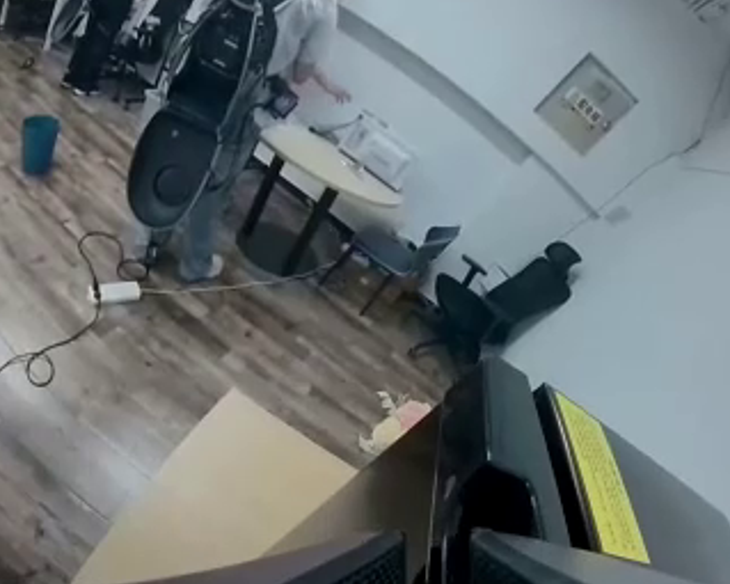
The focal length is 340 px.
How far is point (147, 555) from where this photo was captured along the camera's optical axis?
34.8 centimetres

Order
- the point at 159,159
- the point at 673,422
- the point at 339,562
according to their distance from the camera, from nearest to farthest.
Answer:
the point at 339,562 < the point at 673,422 < the point at 159,159

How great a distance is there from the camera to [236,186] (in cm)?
272.8

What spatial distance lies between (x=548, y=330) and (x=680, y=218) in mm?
995

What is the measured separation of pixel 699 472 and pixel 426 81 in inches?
107.63

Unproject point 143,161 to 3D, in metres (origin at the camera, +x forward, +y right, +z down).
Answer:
(1.286, -0.864, -0.522)

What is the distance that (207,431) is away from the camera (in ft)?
1.734

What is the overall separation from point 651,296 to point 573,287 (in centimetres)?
76.0

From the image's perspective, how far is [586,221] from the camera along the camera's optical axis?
87.28 inches

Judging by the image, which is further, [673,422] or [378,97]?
[378,97]

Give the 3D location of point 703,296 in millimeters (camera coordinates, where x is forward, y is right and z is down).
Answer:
(925, 1239, -45)

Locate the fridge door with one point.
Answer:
[445,459]

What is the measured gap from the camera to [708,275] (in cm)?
96.3

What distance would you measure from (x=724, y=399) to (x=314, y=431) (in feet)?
5.094

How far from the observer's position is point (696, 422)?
2.140 ft

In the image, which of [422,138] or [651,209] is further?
[422,138]

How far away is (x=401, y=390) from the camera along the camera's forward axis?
6.548 feet

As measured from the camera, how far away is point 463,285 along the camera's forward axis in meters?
2.544
